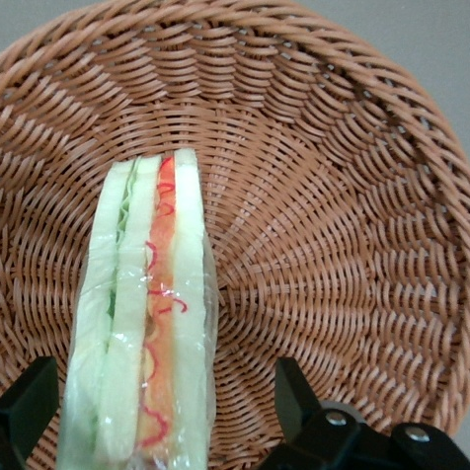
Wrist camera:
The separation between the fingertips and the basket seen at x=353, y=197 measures 5.5 in.
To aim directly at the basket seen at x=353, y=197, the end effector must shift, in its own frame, up.
